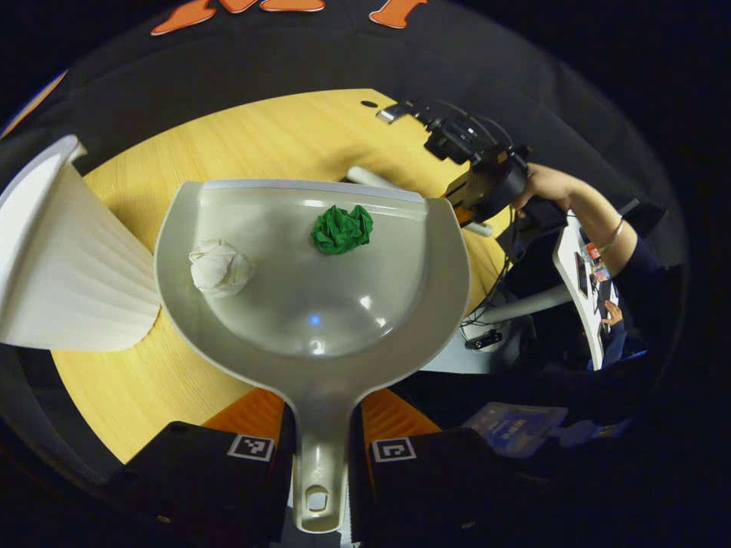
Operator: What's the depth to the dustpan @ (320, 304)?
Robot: ~15.7 cm.
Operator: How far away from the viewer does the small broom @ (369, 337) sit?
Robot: I don't see the small broom anywhere in the frame.
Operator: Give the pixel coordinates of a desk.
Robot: (259, 145)
